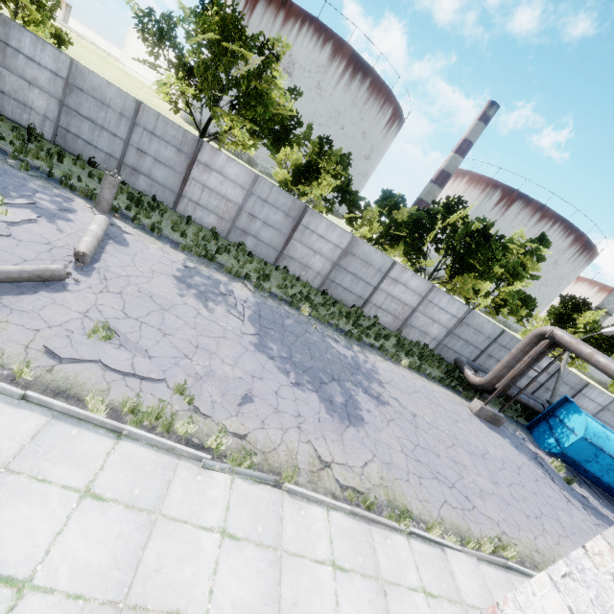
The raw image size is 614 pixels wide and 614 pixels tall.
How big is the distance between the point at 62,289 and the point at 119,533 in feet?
18.0

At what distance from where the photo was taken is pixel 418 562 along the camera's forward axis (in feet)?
20.0

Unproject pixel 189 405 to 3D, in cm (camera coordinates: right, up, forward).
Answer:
(-238, -199, 622)

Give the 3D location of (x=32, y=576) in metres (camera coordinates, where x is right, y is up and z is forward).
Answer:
(-2.94, -2.88, 3.29)

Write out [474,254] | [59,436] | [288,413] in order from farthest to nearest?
[474,254] → [288,413] → [59,436]

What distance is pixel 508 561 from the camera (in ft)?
24.0

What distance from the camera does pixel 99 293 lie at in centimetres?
755

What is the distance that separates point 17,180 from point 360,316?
15.4 m

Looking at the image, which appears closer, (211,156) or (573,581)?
(573,581)

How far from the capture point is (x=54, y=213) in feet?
30.9

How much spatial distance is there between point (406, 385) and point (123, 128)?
1717cm

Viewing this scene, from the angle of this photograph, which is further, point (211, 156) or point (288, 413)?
point (211, 156)

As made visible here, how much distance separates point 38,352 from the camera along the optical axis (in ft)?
17.8

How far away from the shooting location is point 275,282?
49.5 ft

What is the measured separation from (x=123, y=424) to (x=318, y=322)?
375 inches

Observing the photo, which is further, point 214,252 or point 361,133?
point 361,133

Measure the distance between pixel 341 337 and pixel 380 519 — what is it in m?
8.08

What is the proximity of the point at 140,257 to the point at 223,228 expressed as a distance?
6.69 m

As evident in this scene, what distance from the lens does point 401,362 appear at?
15250 millimetres

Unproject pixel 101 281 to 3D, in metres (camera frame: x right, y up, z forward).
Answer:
(-5.33, 0.66, 7.95)

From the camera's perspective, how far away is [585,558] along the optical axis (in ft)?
3.77

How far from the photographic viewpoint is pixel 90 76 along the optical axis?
43.1 ft

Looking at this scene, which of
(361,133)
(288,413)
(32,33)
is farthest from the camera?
(361,133)
